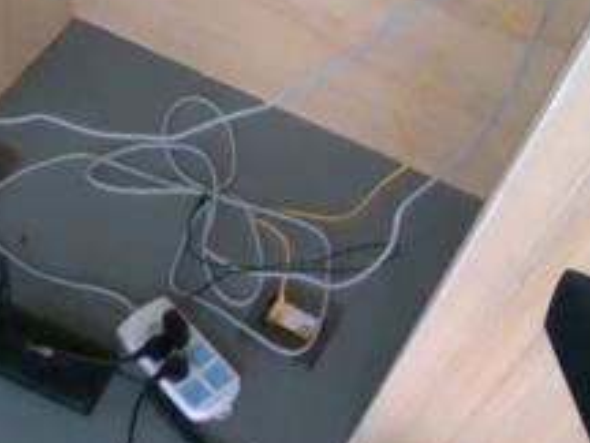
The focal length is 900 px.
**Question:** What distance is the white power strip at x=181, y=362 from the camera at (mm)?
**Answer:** approximately 1069 mm

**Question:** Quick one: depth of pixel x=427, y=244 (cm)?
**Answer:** approximately 123.0 cm

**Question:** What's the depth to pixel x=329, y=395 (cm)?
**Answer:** approximately 109.8 cm

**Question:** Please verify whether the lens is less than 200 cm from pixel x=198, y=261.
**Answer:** yes

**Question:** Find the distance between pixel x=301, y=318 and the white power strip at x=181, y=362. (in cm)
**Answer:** approximately 16.3 cm

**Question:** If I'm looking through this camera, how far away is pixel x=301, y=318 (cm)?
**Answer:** approximately 113.4 cm

